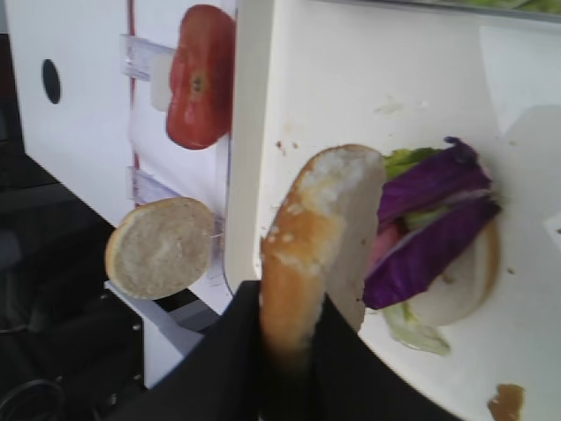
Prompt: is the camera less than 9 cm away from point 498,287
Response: no

